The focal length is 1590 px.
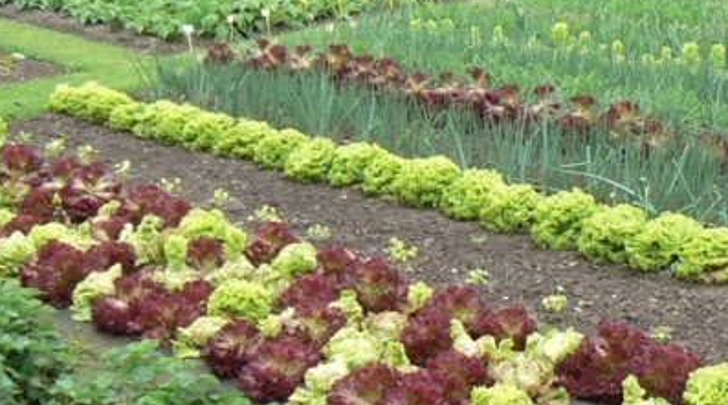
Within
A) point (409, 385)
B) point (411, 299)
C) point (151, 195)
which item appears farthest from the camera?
point (151, 195)

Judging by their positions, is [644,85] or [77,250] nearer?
[77,250]

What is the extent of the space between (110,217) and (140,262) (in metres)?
0.65

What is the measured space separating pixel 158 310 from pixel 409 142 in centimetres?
296

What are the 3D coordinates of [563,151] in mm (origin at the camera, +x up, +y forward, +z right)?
(280, 8728, 1091)

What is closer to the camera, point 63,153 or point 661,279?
point 661,279

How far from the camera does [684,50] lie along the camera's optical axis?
11.0 m

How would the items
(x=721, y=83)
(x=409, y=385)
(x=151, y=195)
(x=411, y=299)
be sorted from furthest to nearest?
(x=721, y=83) → (x=151, y=195) → (x=411, y=299) → (x=409, y=385)

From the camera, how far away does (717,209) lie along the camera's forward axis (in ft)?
26.0

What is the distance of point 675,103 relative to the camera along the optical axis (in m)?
9.32

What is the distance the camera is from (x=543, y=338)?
6289 mm

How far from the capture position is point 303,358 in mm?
6115

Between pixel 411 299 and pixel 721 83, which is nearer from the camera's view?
pixel 411 299

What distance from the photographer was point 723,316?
686 cm

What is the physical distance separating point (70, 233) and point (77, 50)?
6249 millimetres

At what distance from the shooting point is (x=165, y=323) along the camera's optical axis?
663cm

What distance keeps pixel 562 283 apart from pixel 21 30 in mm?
8703

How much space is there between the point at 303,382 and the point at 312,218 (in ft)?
7.85

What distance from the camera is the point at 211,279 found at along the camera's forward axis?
7129 millimetres

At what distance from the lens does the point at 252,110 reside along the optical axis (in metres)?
10.3

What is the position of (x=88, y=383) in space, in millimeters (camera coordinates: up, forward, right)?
(-596, 5191, -902)

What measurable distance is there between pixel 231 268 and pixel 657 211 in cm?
214

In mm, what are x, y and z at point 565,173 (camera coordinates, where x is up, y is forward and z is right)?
(151, 8233, 1039)
